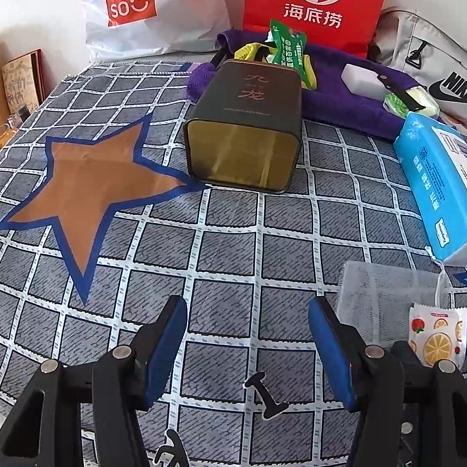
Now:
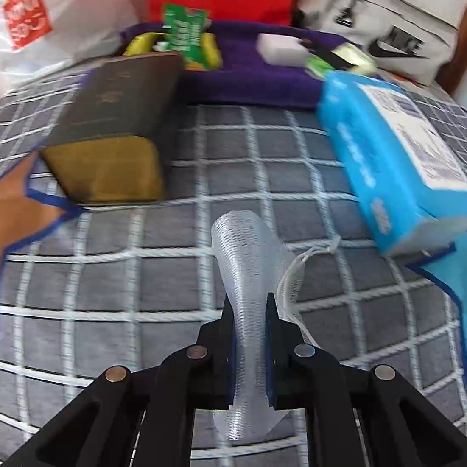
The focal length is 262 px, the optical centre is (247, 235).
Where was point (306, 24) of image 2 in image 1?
[380, 59]
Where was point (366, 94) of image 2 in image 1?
[438, 136]
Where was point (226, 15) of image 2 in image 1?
[313, 39]
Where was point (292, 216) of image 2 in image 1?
[378, 222]
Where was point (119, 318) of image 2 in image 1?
[247, 281]
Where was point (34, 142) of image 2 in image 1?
[135, 115]
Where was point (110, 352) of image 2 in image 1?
[232, 310]
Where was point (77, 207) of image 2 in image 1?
[198, 182]
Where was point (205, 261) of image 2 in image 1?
[317, 245]
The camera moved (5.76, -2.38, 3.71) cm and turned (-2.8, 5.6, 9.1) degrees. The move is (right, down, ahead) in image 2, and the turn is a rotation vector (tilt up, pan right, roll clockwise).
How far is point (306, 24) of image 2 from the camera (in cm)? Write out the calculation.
Same point in image 1: (380, 59)
Lens distortion: too large to triangulate
Depth by eye ≈ 33.9 cm
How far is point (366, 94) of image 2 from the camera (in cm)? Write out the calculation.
Same point in image 1: (438, 136)
Lens distortion: too large to triangulate
Depth by eye ≈ 17.3 cm
